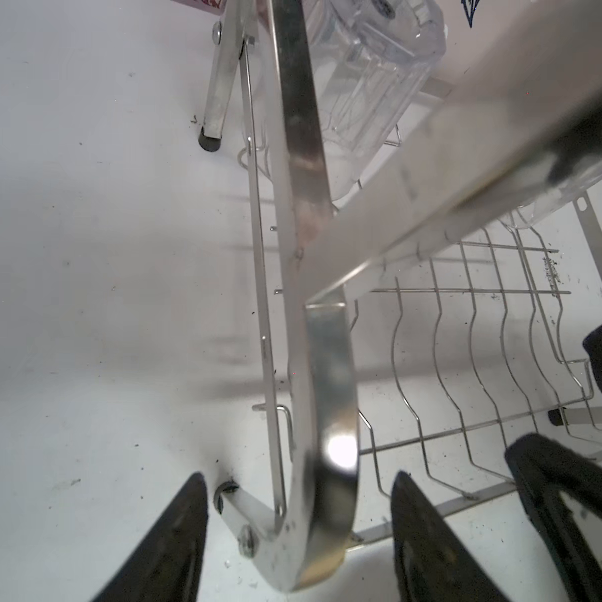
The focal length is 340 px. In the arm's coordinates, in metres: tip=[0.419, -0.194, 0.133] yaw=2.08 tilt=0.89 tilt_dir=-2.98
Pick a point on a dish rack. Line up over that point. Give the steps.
Dish rack: at (324, 416)
Where the gripper would land: (294, 489)
Gap right in the picture: about -0.006 m, ignoring height (the point only appears right of the landing spot because of the viewpoint)
Gap up in the picture: about 0.017 m
Picture right, in the arm's axes = (cos(yaw), sin(yaw)) = (cos(2.08), sin(2.08)) = (-0.487, 0.873)
Picture up, in the arm's axes = (-sin(yaw), cos(yaw)) = (-0.873, -0.487)
Move = gap right * picture right + gap up * picture up = -0.006 * (-0.487, 0.873) + 0.017 * (-0.873, -0.487) = (-0.012, -0.014) m
New position = tip + move = (0.419, -0.194) + (-0.012, -0.014) = (0.407, -0.208) m
Distance to move = sqrt((-0.012)^2 + (-0.014)^2) = 0.018 m
Lined up before moving (within 0.02 m)? 0.018 < 0.02, so yes
